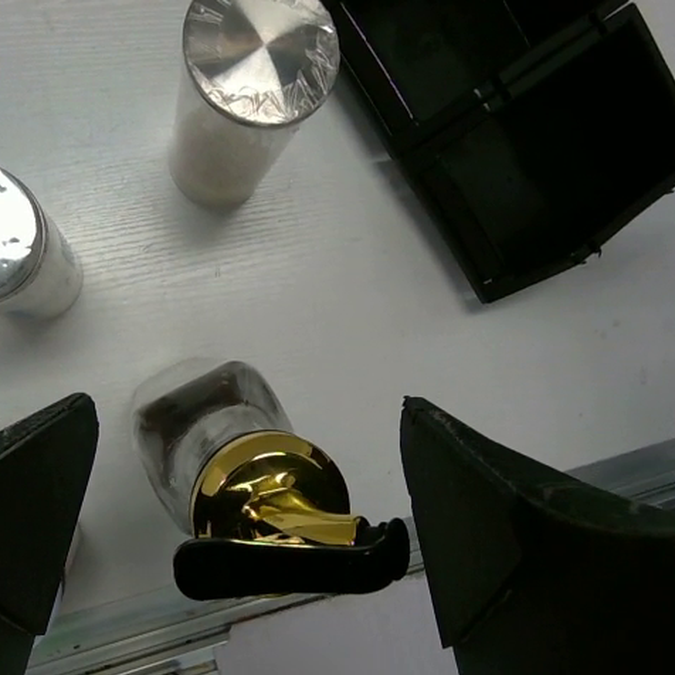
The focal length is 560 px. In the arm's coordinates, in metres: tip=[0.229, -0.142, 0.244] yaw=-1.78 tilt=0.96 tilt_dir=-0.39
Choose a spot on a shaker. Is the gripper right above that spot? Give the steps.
Shaker: at (263, 57)
Where the gripper would land: (245, 408)
Gap right in the image ≈ 0.023 m
Gap up in the image ≈ 0.144 m
Image right, in the arm's axes = (cos(yaw), sin(yaw)) = (cos(-1.78), sin(-1.78)) = (-0.208, -0.978)
Image up, in the arm's axes = (-sin(yaw), cos(yaw)) = (0.978, -0.208)
Move = gap right * image right + gap up * image up = 0.023 * (-0.208, -0.978) + 0.144 * (0.978, -0.208) = (0.136, -0.052) m
New position = tip + move = (0.229, -0.142) + (0.136, -0.052) = (0.365, -0.194) m
Distance to move = sqrt(0.136^2 + (-0.052)^2) = 0.146 m
Lined up (within 0.02 m)? 0.146 >= 0.02, so no
